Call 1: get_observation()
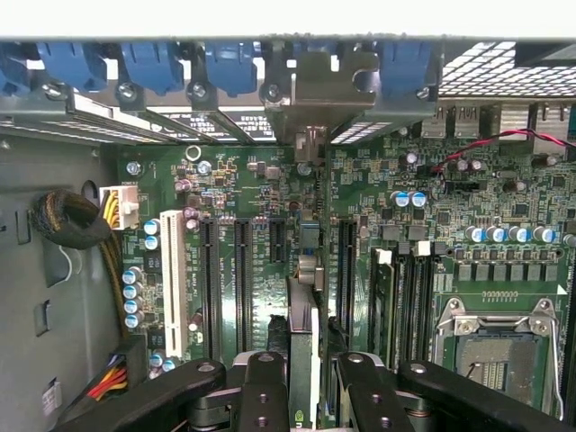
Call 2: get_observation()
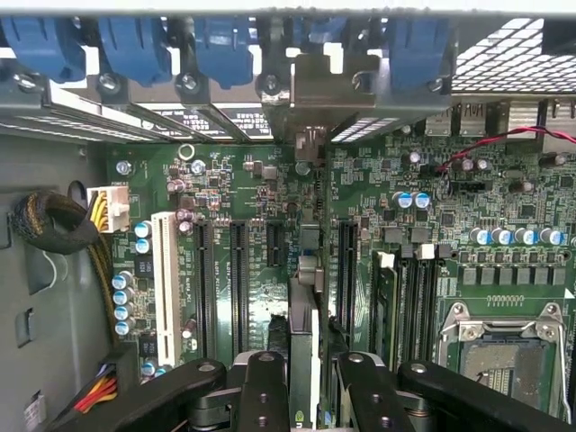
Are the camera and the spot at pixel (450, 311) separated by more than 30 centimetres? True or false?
false
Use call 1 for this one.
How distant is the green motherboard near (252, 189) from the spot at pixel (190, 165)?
about 3.9 centimetres
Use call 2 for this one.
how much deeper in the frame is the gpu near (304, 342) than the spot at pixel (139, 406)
about 4.8 centimetres
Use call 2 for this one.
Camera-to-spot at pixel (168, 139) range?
about 18.6 centimetres
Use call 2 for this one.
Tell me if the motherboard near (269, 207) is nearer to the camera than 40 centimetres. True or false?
true
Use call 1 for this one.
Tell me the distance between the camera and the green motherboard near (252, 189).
about 21.1 centimetres
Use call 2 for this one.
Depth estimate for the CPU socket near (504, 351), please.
about 21.1 centimetres
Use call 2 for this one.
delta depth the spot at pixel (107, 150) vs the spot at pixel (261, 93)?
about 10.9 centimetres
